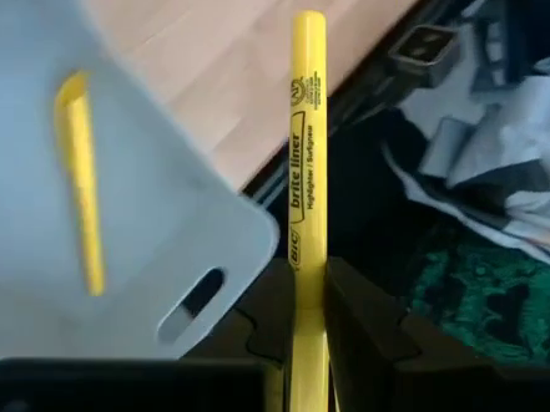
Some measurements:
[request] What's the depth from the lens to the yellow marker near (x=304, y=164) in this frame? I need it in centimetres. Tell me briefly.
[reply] It's roughly 10.8 centimeters from the lens.
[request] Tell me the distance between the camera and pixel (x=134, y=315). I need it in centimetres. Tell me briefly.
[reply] Depth: 28.3 centimeters.
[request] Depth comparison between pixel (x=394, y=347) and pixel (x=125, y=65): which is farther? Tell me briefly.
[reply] Pixel (x=125, y=65) lies farther out.
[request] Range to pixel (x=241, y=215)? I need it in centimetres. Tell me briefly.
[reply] Its depth is about 25.9 centimeters.
